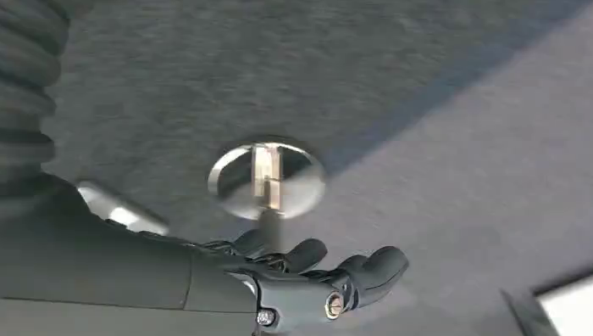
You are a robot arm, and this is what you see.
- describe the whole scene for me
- A dark robotic hand and arm reach in from the left over a grey floor. Near the fingers is a round, shiny silver disc with a narrow upright-looking piece across it, and a broad diagonal shadow runs toward the upper right. A white object with a dark edge is partly visible in the bottom right corner.
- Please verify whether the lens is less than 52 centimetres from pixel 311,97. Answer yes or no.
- No.
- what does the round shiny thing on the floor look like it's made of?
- Polished metal
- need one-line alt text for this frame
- A dark robotic hand beside a shiny round object on a grey floor.
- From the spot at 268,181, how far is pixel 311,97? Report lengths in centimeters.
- Around 27.0 centimetres.
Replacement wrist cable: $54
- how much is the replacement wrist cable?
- $54
